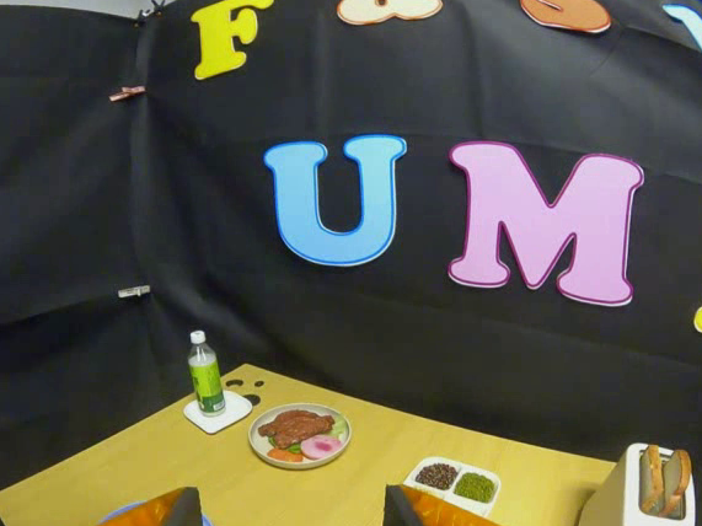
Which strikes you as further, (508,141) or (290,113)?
(290,113)

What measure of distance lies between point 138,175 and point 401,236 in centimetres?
83.2

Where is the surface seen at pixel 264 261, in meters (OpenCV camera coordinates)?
(-0.210, -0.008, 0.977)

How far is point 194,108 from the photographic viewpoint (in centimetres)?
98.1

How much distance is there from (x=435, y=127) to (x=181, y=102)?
2.382 feet

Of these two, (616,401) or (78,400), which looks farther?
(78,400)

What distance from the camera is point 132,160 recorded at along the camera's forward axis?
108.5 centimetres

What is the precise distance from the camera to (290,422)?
2.431 ft

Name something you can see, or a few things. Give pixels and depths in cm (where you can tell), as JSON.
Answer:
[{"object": "white toaster", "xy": [636, 521]}, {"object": "green-labelled bottle", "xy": [204, 371], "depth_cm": 75.7}, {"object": "white two-compartment dish", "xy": [454, 483], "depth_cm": 55.7}, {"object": "wooden table", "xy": [285, 521], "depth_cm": 47.5}]

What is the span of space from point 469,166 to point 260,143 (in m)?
0.483

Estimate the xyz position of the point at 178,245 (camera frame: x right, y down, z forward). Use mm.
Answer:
(-505, -76, 1126)

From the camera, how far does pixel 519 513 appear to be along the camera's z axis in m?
0.480

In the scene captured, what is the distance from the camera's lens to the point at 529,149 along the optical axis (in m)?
0.634

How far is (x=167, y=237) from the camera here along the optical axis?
112.3 centimetres

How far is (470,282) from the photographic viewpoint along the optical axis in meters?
0.738

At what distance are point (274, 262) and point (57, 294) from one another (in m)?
0.616

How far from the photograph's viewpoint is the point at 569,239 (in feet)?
2.071
